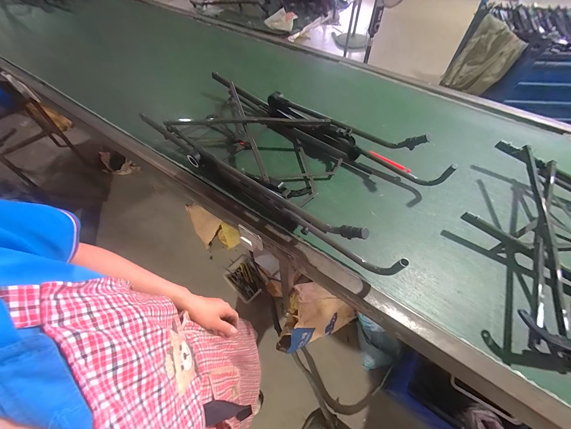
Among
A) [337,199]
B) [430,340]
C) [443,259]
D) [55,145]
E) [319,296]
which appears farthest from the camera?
[55,145]

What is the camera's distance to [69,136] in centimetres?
188.5

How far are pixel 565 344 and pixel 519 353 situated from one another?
0.080 metres

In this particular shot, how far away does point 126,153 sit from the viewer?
0.899 metres

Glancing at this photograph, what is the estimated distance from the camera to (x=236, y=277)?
1442mm

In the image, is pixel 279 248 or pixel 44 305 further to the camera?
pixel 279 248

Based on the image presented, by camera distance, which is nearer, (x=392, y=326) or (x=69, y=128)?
(x=392, y=326)

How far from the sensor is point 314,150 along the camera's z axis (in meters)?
0.917

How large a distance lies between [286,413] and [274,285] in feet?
1.889

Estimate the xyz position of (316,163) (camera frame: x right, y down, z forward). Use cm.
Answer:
(11.5, -18.9, 90.4)

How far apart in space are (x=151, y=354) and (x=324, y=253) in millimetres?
509

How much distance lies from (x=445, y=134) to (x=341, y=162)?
51.2 cm

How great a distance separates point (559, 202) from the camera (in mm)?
781

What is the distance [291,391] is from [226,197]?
98.2 centimetres

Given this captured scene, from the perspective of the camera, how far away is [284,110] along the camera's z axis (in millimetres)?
964

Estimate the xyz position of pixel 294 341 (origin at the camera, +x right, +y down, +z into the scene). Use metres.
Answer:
(0.038, 0.513, 0.984)

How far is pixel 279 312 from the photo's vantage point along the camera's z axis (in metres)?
1.372

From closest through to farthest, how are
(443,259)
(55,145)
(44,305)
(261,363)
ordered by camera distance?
1. (44,305)
2. (443,259)
3. (261,363)
4. (55,145)

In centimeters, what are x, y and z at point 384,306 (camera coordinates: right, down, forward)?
(24.3, 22.8, 59.9)

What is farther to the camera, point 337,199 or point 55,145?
point 55,145

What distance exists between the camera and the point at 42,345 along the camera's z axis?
0.141m

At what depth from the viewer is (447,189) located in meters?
0.813

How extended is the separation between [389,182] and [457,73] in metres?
2.000
